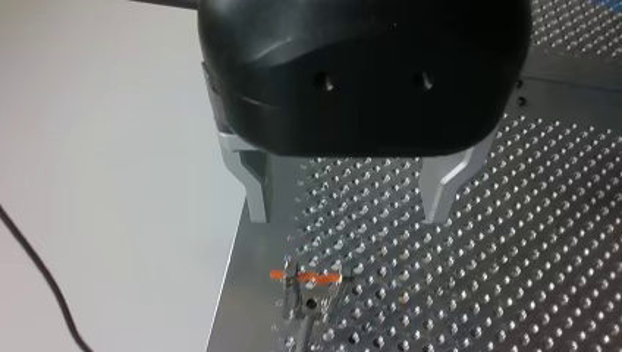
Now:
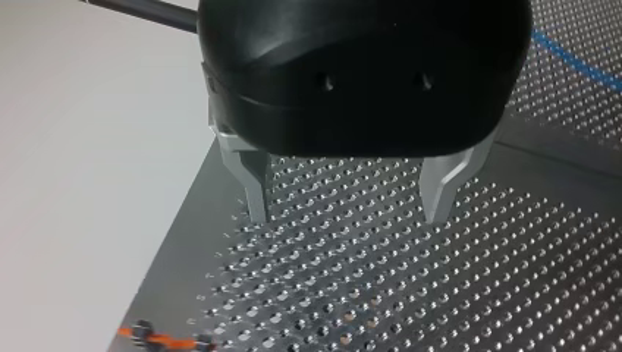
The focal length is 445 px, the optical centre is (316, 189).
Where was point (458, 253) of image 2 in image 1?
[517, 189]
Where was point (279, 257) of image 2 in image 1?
[350, 213]
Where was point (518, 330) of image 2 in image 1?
[585, 253]
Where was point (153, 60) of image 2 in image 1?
[189, 46]
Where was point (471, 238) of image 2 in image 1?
[527, 174]
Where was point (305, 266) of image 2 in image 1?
[375, 218]
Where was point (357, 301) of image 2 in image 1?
[430, 244]
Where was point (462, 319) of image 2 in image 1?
[531, 249]
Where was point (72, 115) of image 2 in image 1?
[129, 107]
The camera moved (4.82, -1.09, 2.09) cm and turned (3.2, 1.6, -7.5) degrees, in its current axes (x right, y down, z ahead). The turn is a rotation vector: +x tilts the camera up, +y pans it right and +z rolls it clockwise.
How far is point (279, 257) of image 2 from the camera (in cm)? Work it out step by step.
In image 1: (350, 213)
Lens distortion: small
Corrected for the turn = (350, 213) rotated by (-3.2, -1.6, 7.5) degrees = (333, 241)
Disparity in x = 333 - 279 = 54 px
Pixels from centre = 333 - 316 = 17 px
Depth = (focal length * move right - pixels from centre * move ahead) / disparity = (445 * 4.82 - 17 * 2.09) / 54 = (2144.9 - 35.53) / 54 = 2109.37 / 54 = 39.1 cm
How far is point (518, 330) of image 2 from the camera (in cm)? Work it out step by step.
In image 1: (585, 253)
Lens distortion: small
Corrected for the turn = (585, 253) rotated by (-3.2, -1.6, 7.5) degrees = (559, 311)
Disparity in x = 559 - 518 = 41 px
Pixels from centre = 559 - 316 = 243 px
Depth = (focal length * move right - pixels from centre * move ahead) / disparity = (445 * 4.82 - 243 * 2.09) / 41 = (2144.9 - 507.87) / 41 = 1637.03 / 41 = 39.9 cm
